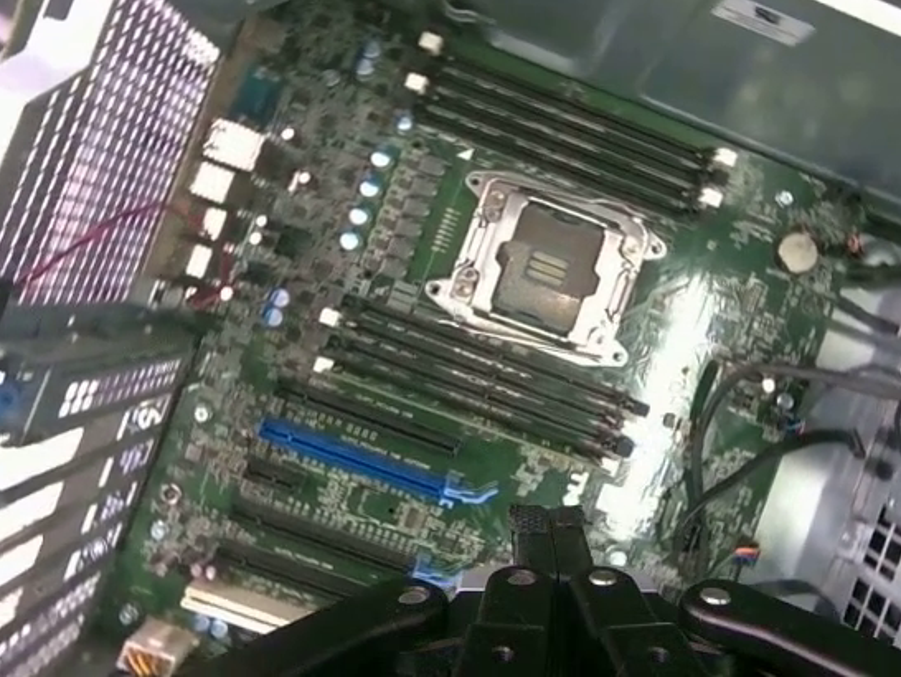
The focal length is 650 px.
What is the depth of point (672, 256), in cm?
32.1
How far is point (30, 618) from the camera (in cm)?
24.5
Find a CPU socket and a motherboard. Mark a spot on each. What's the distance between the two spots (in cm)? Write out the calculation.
CPU socket: pixel (548, 263), depth ≈ 31.5 cm
Motherboard: pixel (494, 268), depth ≈ 30.9 cm
Offset in the image plane ≈ 2.6 cm
Depth offset = 31.5 - 30.9 = 0.6 cm
Distance = √(offset in the image plane² + depth offset²) = √(2.6² + 0.6²) = 2.7 cm
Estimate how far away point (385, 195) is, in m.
0.313
